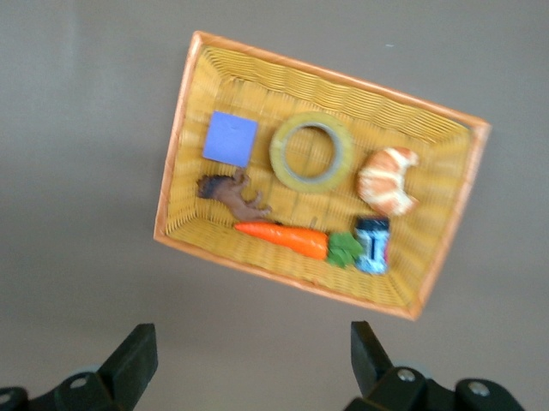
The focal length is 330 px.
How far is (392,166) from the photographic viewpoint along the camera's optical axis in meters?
0.447

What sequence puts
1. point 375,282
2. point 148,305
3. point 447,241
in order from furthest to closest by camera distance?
1. point 148,305
2. point 375,282
3. point 447,241

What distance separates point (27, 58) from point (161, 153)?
0.238m

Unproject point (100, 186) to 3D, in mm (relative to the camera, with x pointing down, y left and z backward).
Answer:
(-32, 273, -513)

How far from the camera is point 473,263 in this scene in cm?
51.3

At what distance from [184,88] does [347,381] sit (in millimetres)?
518

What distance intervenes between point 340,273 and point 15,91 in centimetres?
55.8

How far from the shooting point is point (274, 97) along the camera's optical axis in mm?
476

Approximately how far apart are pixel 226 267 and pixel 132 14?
399 millimetres

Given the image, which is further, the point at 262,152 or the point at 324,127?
the point at 262,152

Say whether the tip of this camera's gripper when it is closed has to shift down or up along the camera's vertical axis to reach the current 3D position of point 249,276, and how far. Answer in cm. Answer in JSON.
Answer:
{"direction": "down", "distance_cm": 5.1}

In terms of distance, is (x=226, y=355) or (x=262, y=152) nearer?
(x=262, y=152)

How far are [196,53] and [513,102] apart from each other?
17.52 inches

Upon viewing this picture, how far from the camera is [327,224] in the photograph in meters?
0.507

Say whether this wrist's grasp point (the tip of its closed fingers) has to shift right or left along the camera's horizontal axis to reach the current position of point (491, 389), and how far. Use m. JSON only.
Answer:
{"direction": "right", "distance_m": 0.072}

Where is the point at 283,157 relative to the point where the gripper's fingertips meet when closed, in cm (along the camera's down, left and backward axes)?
(-12.7, -2.0, -29.3)

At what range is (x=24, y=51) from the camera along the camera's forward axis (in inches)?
19.06

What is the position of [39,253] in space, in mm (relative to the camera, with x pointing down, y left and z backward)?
(75, 383, -532)

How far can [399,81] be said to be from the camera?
0.473 m

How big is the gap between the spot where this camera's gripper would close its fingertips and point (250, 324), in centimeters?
40.1

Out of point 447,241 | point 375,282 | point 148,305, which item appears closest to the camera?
point 447,241

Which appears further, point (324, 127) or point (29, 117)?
point (29, 117)

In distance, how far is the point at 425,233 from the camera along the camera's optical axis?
1.556 ft

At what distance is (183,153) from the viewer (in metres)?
0.452

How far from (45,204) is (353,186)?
48.3 centimetres

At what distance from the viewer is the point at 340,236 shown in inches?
18.61

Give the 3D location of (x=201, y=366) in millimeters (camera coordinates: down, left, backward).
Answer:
(270, 127, -555)
